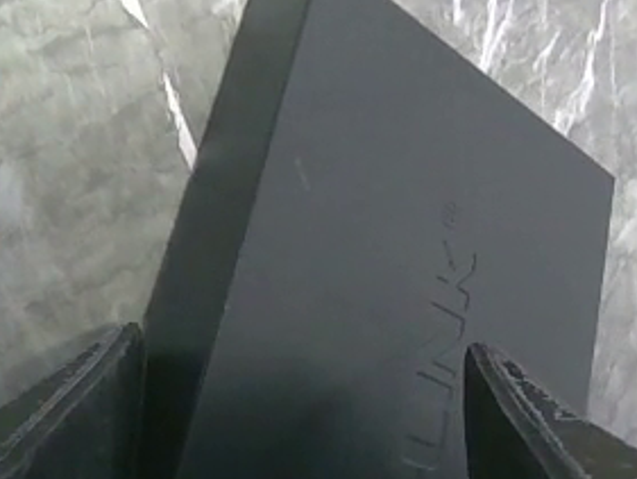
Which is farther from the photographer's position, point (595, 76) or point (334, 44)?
point (595, 76)

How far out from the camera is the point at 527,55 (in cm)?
24.5

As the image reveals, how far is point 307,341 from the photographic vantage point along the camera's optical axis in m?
0.152

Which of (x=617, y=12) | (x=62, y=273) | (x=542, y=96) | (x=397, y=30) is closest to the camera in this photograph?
(x=62, y=273)

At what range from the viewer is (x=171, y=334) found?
0.152 metres

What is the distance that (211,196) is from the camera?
162 millimetres

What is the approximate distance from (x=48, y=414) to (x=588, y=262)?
0.141 meters

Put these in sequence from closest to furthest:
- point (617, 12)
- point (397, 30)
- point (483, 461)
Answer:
point (483, 461)
point (397, 30)
point (617, 12)

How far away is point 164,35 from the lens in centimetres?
17.4

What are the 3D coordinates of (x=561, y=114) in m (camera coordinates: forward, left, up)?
(0.252, -0.069, 0.036)

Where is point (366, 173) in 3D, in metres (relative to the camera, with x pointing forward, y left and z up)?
(0.167, -0.009, 0.012)

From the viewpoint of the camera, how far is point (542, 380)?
19.2cm

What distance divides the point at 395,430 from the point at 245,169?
0.179ft

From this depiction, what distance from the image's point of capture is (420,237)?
174 mm

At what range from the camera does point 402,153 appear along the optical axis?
17.4 centimetres

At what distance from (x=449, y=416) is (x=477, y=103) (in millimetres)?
67

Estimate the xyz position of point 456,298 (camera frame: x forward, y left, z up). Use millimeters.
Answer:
(178, -28, -12)

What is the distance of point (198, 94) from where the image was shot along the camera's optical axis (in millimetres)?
178

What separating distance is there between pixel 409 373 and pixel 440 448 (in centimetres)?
1.6

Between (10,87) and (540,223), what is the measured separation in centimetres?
11.5

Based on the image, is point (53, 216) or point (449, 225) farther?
point (449, 225)

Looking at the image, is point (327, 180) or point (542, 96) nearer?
point (327, 180)
